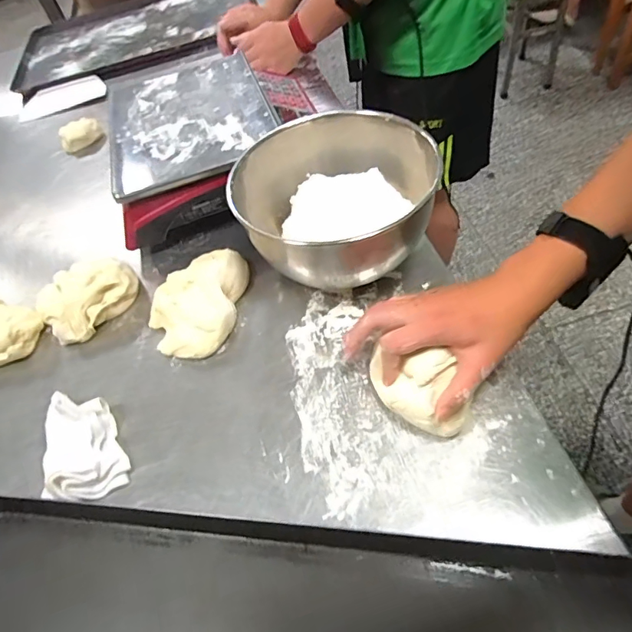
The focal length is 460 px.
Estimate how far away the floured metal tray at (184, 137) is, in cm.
67.0
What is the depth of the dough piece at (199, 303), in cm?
55.8
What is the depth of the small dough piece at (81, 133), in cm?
87.1
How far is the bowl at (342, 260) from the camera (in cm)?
55.4
